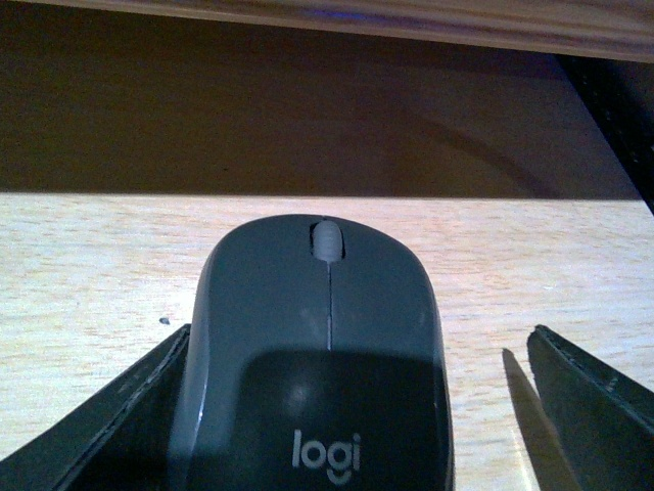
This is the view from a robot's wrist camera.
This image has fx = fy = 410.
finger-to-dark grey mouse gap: 2.3 centimeters
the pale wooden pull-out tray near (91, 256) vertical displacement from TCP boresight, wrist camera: 1.2 centimeters up
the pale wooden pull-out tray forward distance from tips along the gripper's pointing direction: 2.1 centimeters
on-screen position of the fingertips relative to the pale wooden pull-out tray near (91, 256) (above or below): below
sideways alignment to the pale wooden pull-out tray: 7.4 centimeters left
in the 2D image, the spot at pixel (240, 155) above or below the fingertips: above
